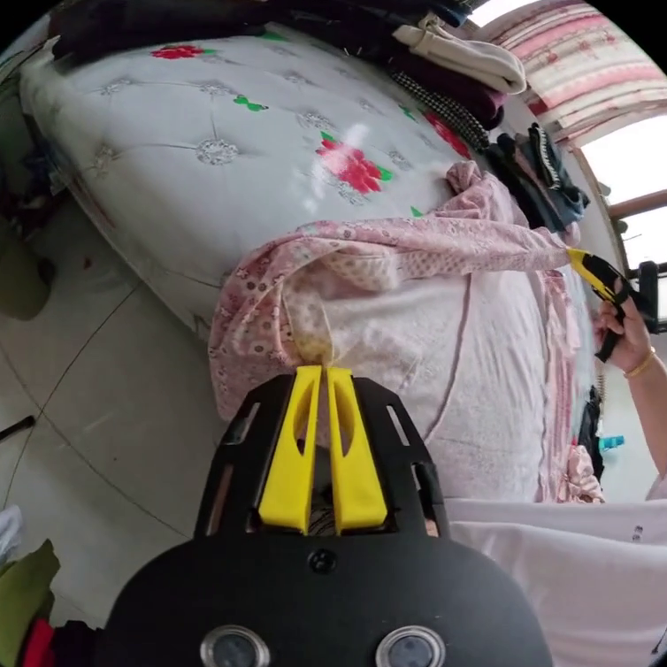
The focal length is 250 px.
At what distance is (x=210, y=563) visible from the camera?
3.6 centimetres

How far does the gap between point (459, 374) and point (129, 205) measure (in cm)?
39.0

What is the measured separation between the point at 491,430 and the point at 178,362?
0.99 metres

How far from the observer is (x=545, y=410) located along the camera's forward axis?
0.41 metres

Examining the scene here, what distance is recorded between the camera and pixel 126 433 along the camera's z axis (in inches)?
27.65

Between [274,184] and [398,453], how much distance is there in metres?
0.22

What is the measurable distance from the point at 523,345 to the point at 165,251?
53.9cm

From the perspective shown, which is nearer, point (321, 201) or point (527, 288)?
point (321, 201)

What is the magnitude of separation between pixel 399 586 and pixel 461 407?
0.26 m

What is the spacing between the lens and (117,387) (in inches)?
28.22

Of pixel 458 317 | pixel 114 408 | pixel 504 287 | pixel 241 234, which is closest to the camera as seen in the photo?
pixel 241 234

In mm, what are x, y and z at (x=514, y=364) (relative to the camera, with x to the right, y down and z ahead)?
(299, 41, 348)

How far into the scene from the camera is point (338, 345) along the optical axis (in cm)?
19.7

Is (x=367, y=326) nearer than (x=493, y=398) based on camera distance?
Yes

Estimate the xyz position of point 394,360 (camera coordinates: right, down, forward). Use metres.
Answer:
(0.055, 0.023, 0.221)

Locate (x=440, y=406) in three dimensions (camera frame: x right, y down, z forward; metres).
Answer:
(0.114, 0.075, 0.243)

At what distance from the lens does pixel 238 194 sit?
0.18 metres

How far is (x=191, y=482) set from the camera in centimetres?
77.5

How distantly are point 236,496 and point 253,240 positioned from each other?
17.7 centimetres

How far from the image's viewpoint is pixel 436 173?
1.168 ft

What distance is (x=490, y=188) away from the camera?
1.064 feet

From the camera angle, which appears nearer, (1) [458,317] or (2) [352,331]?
(2) [352,331]

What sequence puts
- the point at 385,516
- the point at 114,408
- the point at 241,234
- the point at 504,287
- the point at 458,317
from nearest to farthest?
the point at 385,516, the point at 241,234, the point at 458,317, the point at 504,287, the point at 114,408
